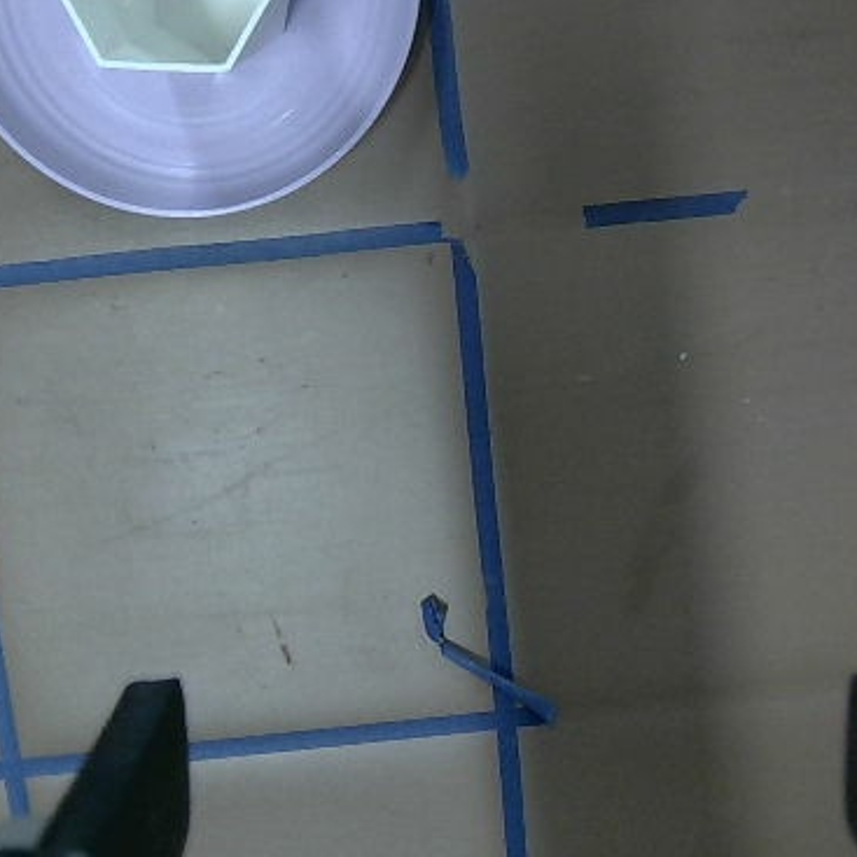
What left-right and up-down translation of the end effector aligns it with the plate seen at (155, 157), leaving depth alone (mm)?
136 left, then 87 up
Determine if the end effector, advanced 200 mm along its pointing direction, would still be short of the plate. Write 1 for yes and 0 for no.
1
